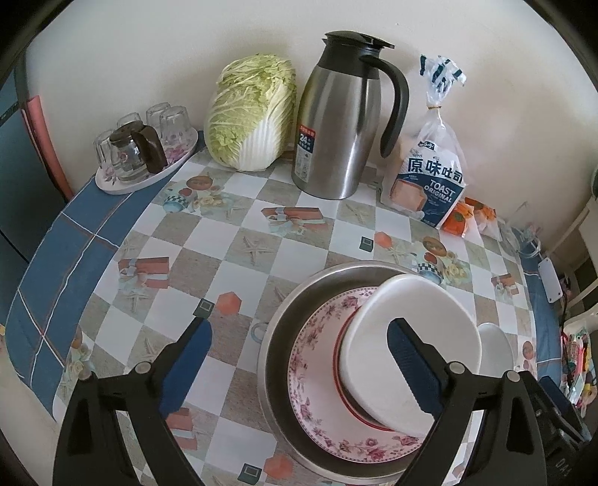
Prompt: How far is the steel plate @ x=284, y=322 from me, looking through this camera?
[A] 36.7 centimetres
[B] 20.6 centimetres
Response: [B] 20.6 centimetres

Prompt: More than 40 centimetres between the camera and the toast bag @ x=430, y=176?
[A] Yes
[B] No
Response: [B] No

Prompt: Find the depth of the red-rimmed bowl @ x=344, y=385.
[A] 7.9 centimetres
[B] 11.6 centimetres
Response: [B] 11.6 centimetres

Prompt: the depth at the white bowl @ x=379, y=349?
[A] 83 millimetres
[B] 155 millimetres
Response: [B] 155 millimetres

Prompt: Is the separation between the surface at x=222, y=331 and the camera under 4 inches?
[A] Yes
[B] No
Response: [B] No

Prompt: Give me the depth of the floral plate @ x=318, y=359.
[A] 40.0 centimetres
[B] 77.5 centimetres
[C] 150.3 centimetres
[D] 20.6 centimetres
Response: [D] 20.6 centimetres

